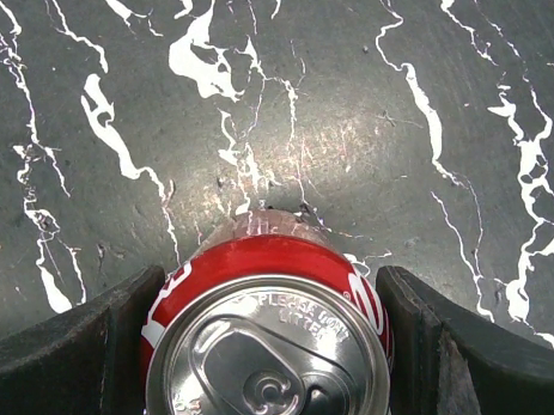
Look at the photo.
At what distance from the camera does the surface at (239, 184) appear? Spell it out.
twenty-three centimetres
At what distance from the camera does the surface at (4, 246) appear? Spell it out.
twenty-three centimetres
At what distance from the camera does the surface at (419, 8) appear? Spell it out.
twenty-three centimetres
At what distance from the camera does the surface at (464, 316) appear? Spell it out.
ten centimetres
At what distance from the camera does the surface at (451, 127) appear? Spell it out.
twenty-three centimetres
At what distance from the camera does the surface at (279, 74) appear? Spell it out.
twenty-three centimetres
